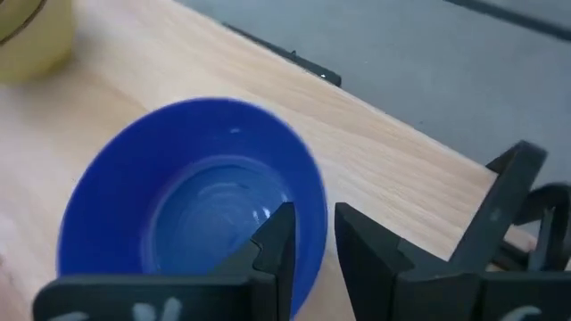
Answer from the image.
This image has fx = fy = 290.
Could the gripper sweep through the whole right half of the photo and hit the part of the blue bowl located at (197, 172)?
no

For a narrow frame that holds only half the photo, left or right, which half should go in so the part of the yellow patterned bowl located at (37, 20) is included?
left

